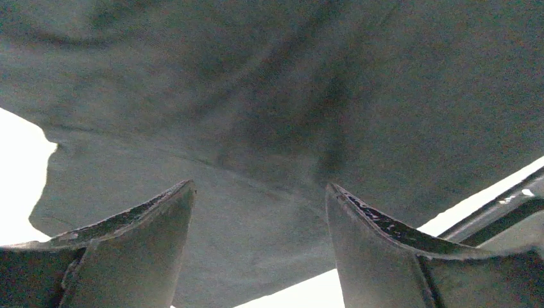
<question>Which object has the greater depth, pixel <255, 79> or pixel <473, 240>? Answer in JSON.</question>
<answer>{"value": "pixel <473, 240>"}</answer>
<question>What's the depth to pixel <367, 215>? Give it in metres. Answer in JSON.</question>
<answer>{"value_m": 0.097}</answer>
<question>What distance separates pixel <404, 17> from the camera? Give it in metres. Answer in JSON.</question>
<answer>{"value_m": 0.117}</answer>
